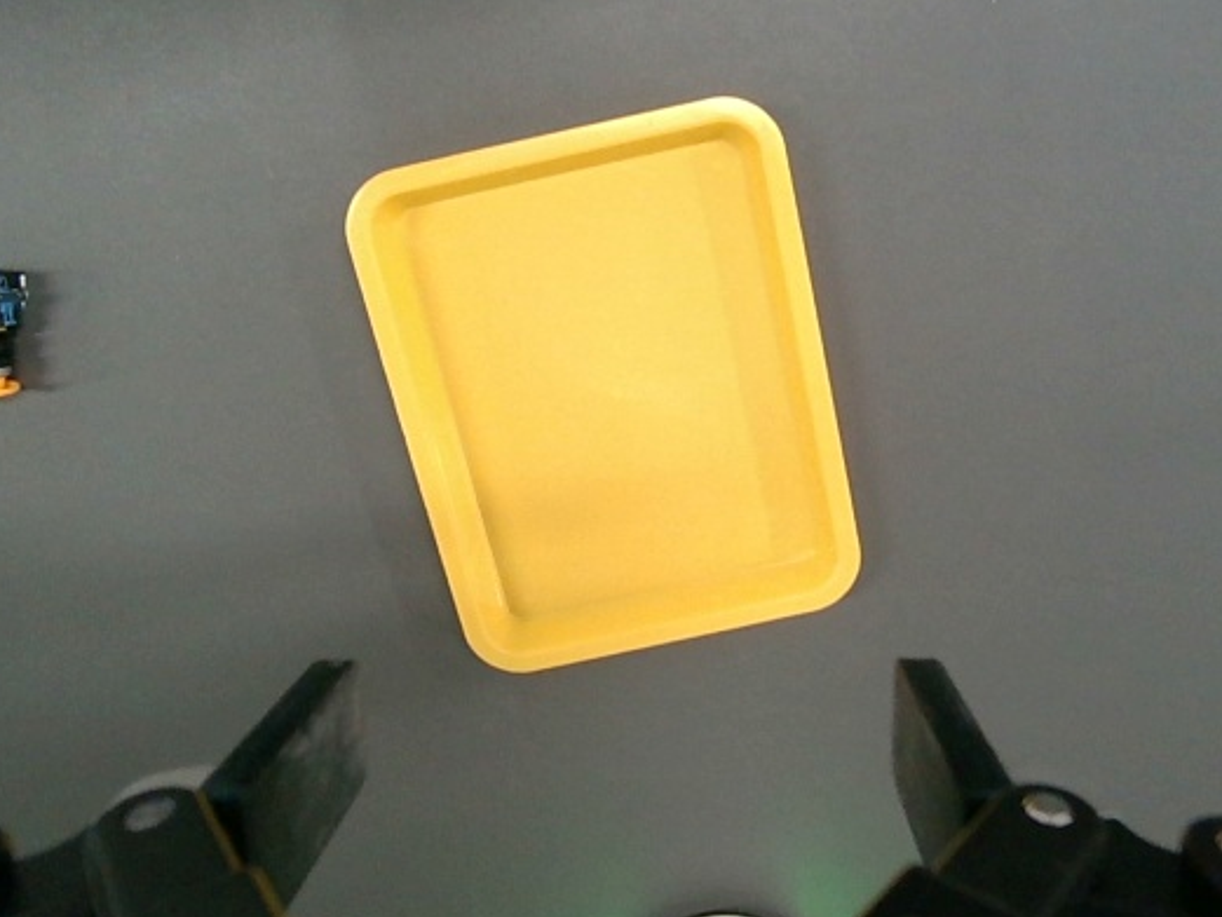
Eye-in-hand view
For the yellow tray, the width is 266 millimeters.
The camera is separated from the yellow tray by 589 millimeters.
